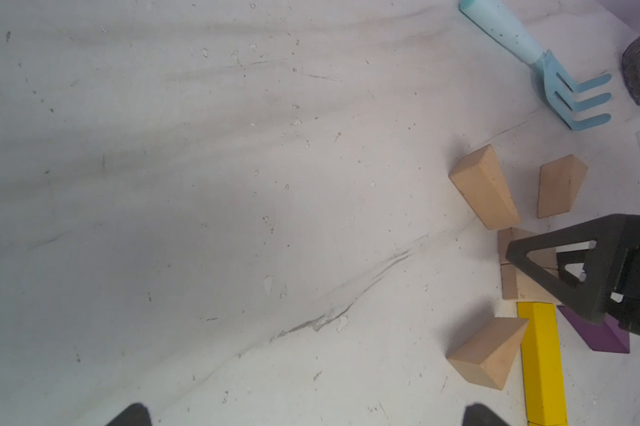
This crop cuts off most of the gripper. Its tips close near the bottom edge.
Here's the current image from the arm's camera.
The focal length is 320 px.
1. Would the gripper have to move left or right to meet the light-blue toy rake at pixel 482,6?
Right
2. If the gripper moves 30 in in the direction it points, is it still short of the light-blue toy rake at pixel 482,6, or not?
Nope
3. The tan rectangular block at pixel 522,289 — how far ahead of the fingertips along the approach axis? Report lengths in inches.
6 in
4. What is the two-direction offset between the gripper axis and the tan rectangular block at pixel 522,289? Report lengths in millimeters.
Right: 180 mm and down: 66 mm
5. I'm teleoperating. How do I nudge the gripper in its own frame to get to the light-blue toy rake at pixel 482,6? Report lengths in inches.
Right: 7 in, up: 6 in and forward: 12 in
